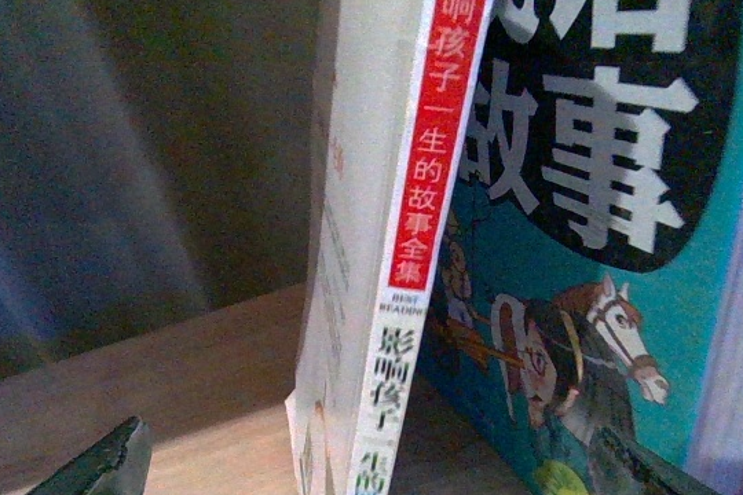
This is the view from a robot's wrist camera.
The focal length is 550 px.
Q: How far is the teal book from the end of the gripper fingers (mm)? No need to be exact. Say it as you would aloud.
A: seventy-four millimetres
